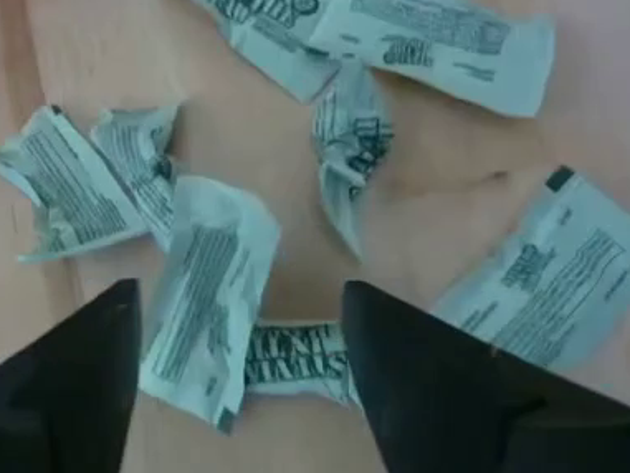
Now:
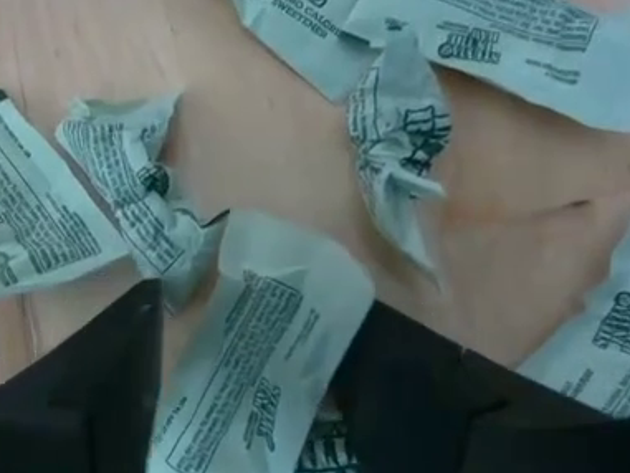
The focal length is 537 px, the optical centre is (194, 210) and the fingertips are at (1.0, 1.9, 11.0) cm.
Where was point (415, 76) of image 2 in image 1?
[364, 93]
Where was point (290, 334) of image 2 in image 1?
[231, 269]
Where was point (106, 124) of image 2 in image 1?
[126, 127]
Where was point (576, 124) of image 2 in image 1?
[491, 112]
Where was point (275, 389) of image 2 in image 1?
[225, 309]
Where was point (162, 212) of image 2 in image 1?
[166, 190]
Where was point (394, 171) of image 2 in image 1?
[334, 165]
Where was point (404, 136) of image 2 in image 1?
[354, 139]
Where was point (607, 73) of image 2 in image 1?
[515, 71]
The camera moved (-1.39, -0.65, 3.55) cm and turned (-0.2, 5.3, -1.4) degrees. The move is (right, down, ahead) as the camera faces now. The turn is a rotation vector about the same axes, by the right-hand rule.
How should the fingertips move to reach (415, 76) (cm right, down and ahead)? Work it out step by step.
In image 1: (364, 93)
Lens distortion: small
With the camera's turn undone = (364, 93) rotated by (0.2, -5.3, 1.4) degrees = (314, 97)
Parallax in x = 314 - 415 = -101 px
Pixels from centre = 314 - 194 = 120 px
Depth = (focal length * move right - pixels from centre * move ahead) / parallax = (537 * (-1.39) - 120 * 3.55) / (-101) = (-746.43 - 426) / (-101) = -1172.43 / (-101) = 11.6 cm
Right of the camera = (x - centre x) * depth / focal length = (415 - 194) * 11.6 / 537 = 4.8 cm
Down from the camera = (y - centre y) * depth / focal length = (76 - 210) * 11.6 / 537 = -2.9 cm
From the fingertips = (right, down, depth) - fingertips = (4.8, -2.9, 11.6) - (1.0, 1.9, 11.0) = (3.8, -4.8, 0.6) cm
Between the fingers? no
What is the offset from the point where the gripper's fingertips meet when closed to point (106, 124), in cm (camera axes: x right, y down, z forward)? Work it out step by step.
In image 1: (126, 127)
Lens distortion: small
With the camera's turn undone = (126, 127) rotated by (0.2, -5.3, 1.4) degrees = (77, 121)
Parallax in x = 77 - 106 = -29 px
Pixels from centre = 77 - 194 = -117 px
Depth = (focal length * move right - pixels from centre * move ahead) / parallax = (537 * (-1.39) - (-117) * 3.55) / (-29) = (-746.43 - (-415.35)) / (-29) = -331.08 / (-29) = 11.4 cm
Right of the camera = (x - centre x) * depth / focal length = (106 - 194) * 11.4 / 537 = -1.9 cm
Down from the camera = (y - centre y) * depth / focal length = (124 - 210) * 11.4 / 537 = -1.8 cm
From the fingertips = (right, down, depth) - fingertips = (-1.9, -1.8, 11.4) - (1.0, 1.9, 11.0) = (-2.9, -3.7, 0.4) cm
Between the fingers? no
